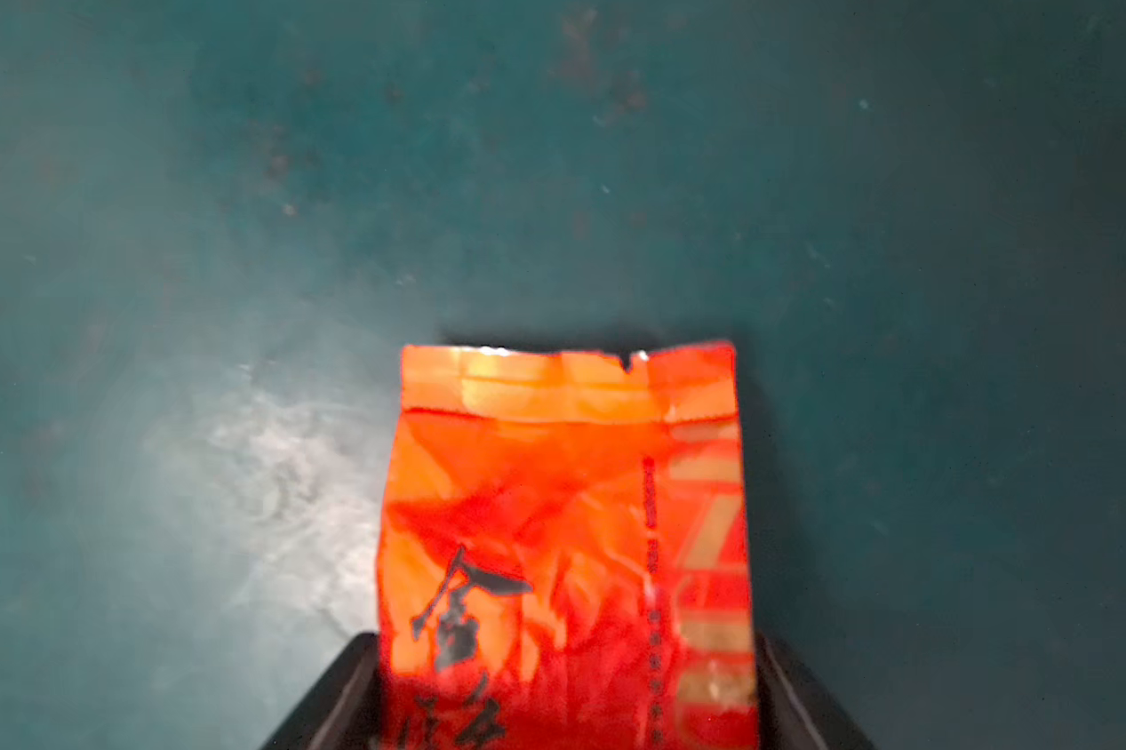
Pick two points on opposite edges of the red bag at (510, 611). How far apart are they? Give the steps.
True size ≈ 4.8 cm
Opposite edges: (379, 611), (749, 611)
Apparent size = 749 − 379 = 370 px
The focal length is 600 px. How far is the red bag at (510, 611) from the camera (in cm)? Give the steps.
Depth = focal length × true size / apparent size = 600 × 4.8 / 370 = 7.8 cm
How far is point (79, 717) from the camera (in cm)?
11.4
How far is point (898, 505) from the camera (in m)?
0.102
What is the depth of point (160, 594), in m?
0.114
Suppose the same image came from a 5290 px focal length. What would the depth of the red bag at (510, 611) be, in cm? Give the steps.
Depth = focal length × true size / apparent size = 5290 × 4.8 / 370 = 68.6 cm
